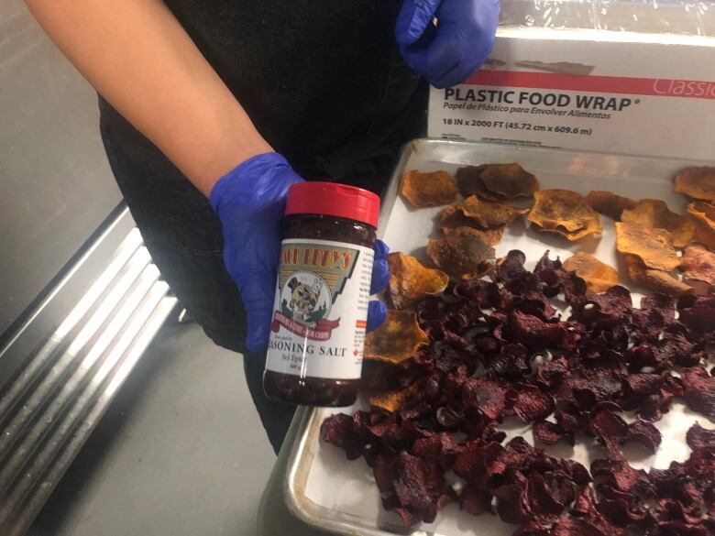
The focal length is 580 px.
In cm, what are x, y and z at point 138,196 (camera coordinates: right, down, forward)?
(-32, -10, 84)

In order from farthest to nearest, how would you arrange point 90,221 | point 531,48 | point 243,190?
1. point 90,221
2. point 531,48
3. point 243,190

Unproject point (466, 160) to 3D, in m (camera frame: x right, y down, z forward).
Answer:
(0.17, -0.17, 0.93)

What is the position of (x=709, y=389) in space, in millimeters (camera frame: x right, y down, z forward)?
(387, 134, 641)

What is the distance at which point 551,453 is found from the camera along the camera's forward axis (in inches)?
24.5

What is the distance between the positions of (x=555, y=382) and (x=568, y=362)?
0.12 feet

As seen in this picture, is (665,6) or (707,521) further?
(665,6)

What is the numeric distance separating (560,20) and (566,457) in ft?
1.85

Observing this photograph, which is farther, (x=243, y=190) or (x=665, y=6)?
(x=665, y=6)

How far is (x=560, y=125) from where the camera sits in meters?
0.85

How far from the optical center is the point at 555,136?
2.86 feet

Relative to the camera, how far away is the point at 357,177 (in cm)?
86

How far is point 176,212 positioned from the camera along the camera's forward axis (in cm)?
83

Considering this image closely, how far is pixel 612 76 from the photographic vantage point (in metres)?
0.78

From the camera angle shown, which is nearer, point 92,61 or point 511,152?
point 92,61

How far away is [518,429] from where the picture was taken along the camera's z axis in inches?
25.1

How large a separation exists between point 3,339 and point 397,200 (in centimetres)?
87

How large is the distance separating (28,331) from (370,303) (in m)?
0.91

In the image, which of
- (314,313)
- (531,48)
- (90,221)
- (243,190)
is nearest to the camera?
(314,313)

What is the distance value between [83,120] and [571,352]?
1101 millimetres

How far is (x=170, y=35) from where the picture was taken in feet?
2.20

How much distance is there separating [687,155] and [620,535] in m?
0.57

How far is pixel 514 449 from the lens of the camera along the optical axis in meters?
0.60
